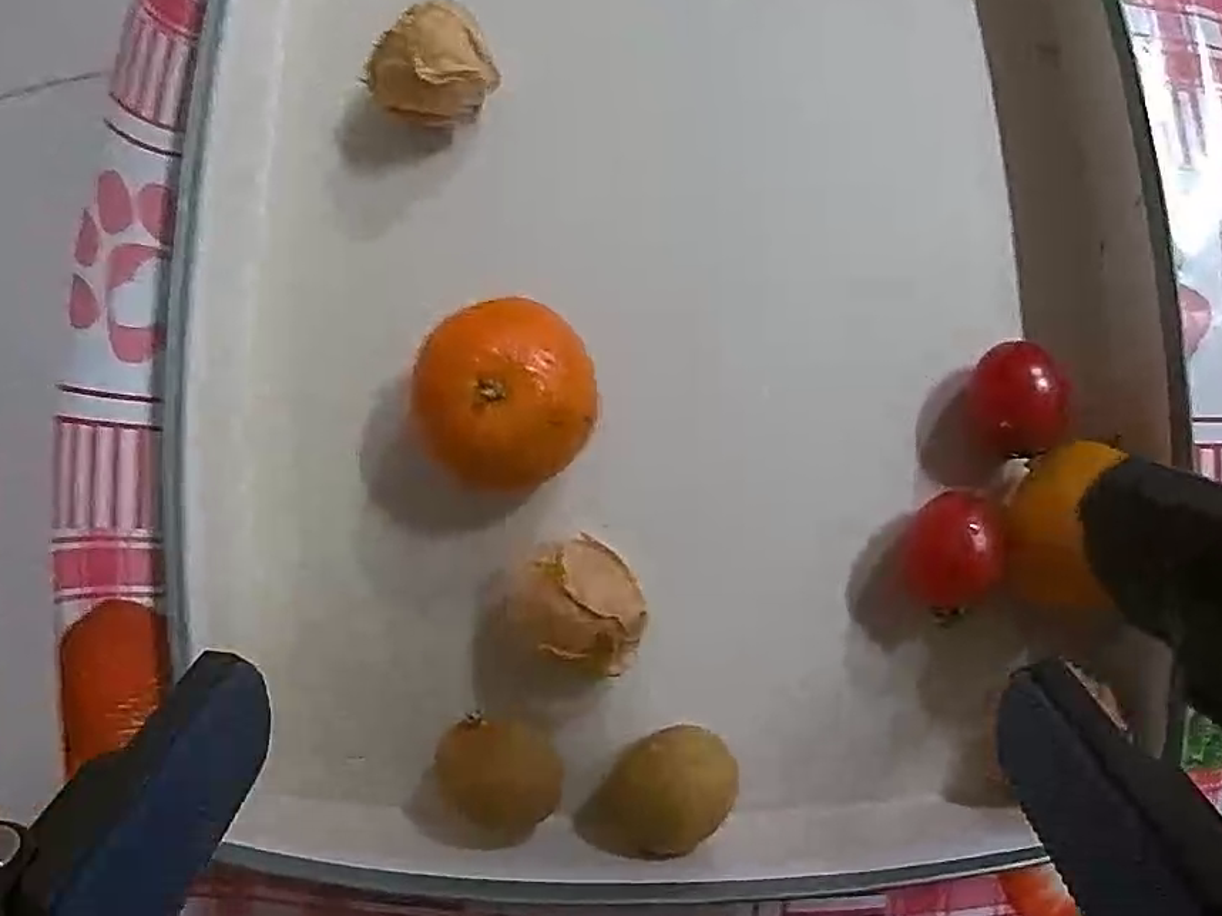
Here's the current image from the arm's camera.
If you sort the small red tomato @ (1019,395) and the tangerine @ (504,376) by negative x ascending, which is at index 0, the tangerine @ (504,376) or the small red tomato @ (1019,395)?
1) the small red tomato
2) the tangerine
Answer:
1
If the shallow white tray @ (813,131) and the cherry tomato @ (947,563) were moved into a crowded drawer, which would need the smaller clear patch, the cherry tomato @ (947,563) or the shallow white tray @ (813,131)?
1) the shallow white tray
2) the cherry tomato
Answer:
2
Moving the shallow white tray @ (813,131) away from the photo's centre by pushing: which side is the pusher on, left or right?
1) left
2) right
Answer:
1
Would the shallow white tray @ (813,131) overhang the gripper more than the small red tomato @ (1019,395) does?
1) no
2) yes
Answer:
2
